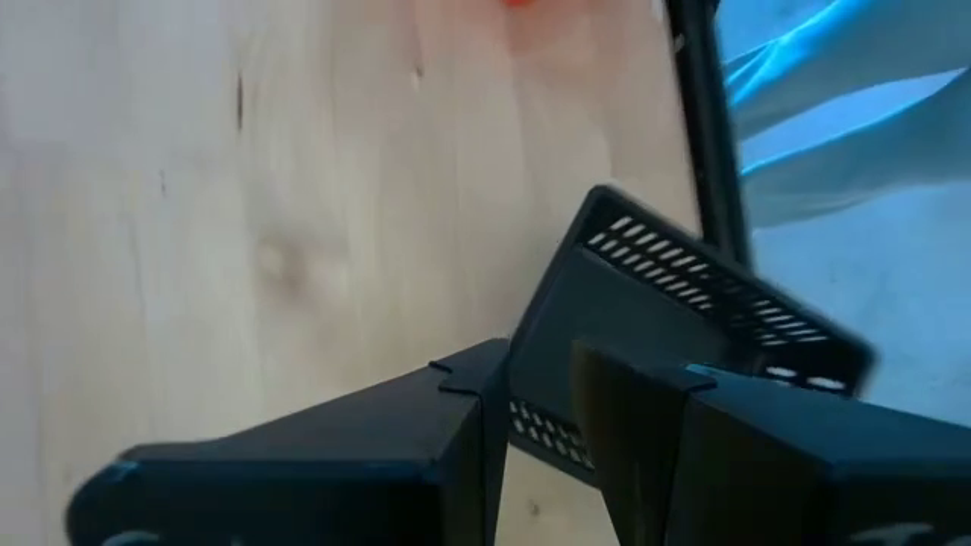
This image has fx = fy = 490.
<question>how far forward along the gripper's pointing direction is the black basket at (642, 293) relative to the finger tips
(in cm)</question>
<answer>About 15.4 cm.</answer>
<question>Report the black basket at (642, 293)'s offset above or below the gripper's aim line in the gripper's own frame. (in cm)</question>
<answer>Shift 4.4 cm down.</answer>
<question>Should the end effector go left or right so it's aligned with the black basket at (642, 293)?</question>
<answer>For the black basket at (642, 293), it's right.</answer>
